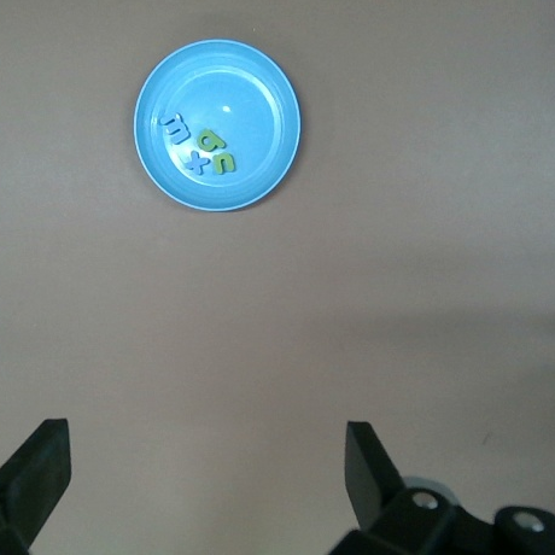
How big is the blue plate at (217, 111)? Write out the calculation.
Actual span ≈ 19.9 cm
Edge pixels: (217, 40), (217, 210)
Apparent span = 210 − 40 = 170 px
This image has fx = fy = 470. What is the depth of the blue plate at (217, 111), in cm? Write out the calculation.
Distance = focal length × actual span ÷ apparent span = 470 × 19.9 ÷ 170 = 55.0 cm
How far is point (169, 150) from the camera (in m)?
0.581
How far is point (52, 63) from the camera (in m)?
0.582
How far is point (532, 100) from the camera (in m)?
0.554
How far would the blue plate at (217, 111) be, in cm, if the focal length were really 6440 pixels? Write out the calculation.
Distance = focal length × actual span ÷ apparent span = 6440 × 19.9 ÷ 170 = 753.9 cm
